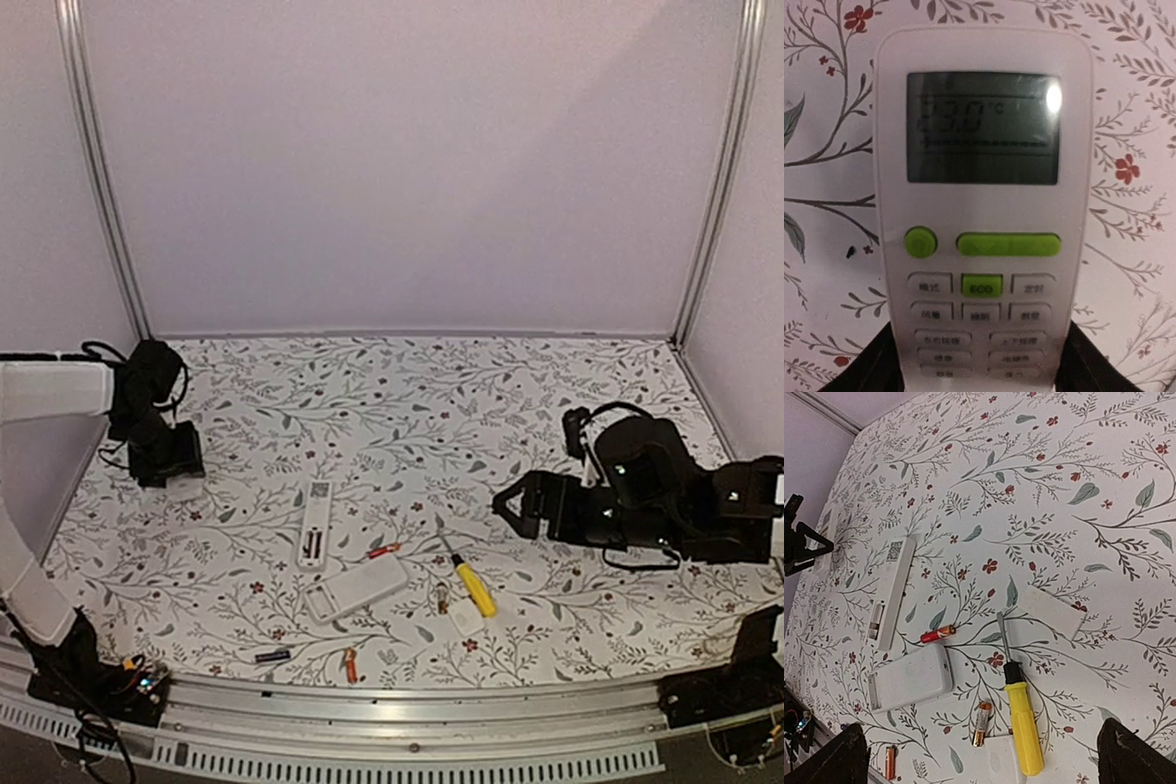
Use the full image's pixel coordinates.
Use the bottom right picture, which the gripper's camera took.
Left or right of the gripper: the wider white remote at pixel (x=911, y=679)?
left
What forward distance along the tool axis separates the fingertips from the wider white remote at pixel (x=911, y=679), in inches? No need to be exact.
approximately 6 in
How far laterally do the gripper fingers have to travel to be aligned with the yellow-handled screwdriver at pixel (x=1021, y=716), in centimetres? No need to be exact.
right: 3 cm
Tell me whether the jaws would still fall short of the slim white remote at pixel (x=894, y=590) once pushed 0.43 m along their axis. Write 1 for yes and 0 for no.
0
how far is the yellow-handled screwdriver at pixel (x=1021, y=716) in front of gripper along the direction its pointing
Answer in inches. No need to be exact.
approximately 4 in
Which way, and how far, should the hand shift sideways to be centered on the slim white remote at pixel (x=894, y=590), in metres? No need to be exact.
left: 0.10 m
